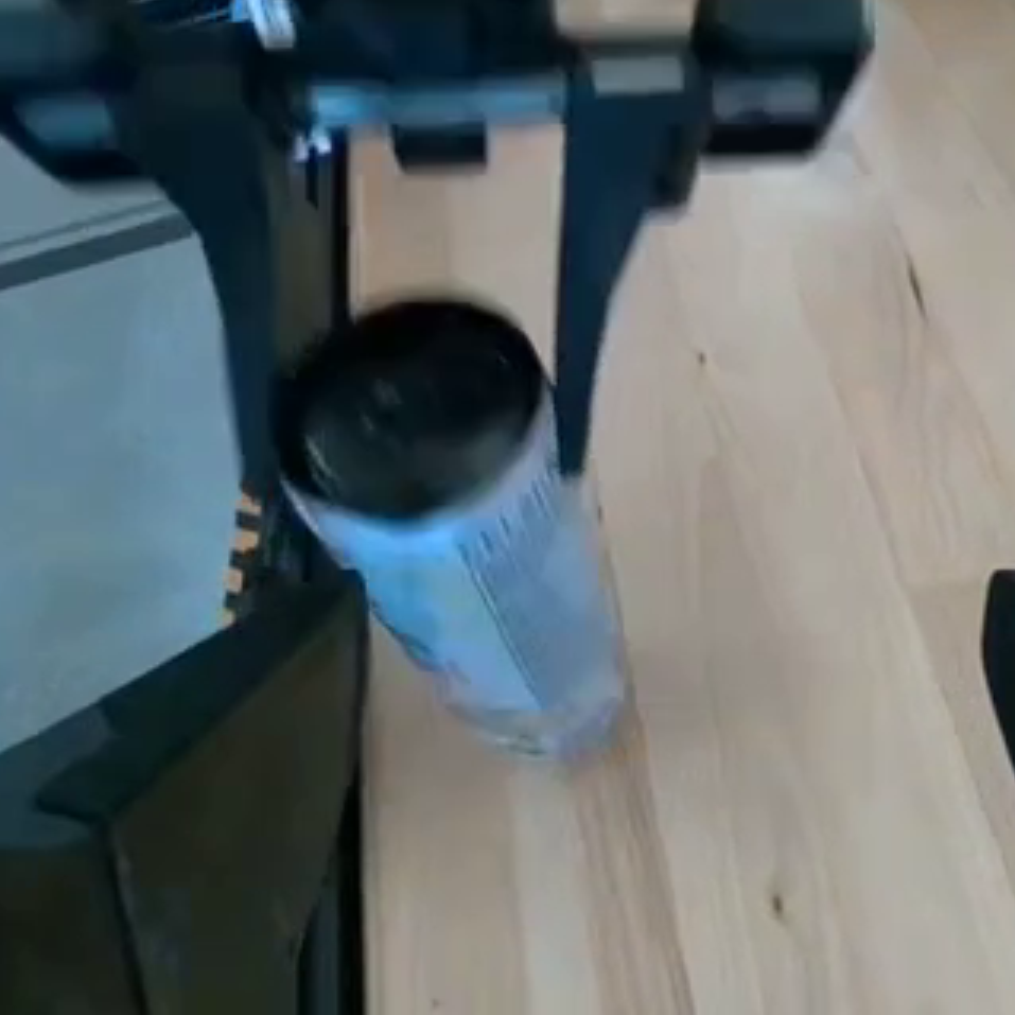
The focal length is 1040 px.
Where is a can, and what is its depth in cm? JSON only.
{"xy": [440, 504], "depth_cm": 19.1}
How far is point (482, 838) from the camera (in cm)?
32.9
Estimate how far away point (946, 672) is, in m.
0.32
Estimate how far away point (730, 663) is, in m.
0.34
